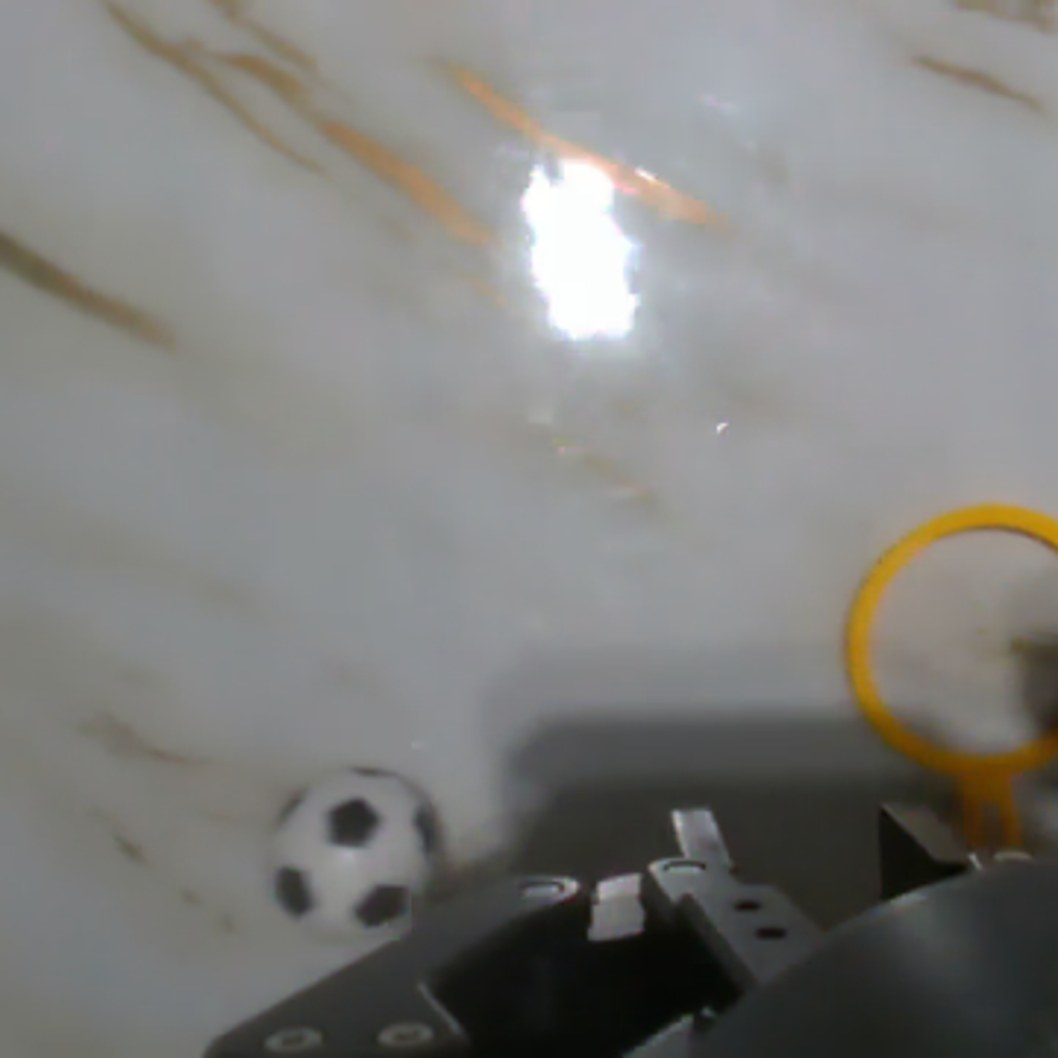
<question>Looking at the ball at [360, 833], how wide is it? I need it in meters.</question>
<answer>0.033m.</answer>
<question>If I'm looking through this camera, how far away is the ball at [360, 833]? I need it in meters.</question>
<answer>0.266m.</answer>
